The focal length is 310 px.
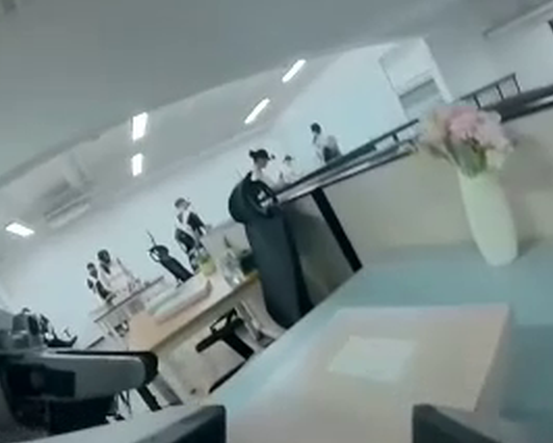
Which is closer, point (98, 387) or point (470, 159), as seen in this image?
point (98, 387)

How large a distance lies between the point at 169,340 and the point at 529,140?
1354 mm

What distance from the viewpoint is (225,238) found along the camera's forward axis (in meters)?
1.694

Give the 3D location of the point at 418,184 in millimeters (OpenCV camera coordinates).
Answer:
(315, -88, 652)

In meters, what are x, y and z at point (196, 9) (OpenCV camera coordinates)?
(-0.702, -1.789, 2.403)

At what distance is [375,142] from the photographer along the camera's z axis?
11.815 ft

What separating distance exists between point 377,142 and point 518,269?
11.252 ft

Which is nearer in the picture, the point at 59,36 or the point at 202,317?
the point at 202,317

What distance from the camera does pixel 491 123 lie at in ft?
1.243

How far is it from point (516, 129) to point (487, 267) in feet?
0.820

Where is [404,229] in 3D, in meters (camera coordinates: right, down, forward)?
(0.325, 0.018, 0.755)

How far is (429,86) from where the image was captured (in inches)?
177.98

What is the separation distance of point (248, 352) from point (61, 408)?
4.030 ft

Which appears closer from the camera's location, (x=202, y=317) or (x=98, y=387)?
(x=98, y=387)

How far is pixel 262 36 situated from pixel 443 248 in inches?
110.43

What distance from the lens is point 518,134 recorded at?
0.432 m

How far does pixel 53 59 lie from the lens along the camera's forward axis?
1985 mm

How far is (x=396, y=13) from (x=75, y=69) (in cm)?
367.0

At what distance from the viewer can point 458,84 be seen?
4.499m

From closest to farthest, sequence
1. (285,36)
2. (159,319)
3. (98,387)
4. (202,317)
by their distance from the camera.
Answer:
(98,387)
(202,317)
(159,319)
(285,36)

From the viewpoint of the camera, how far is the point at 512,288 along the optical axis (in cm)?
40.3

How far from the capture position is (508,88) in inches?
191.09

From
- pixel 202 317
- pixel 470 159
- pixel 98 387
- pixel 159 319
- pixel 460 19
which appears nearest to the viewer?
pixel 98 387
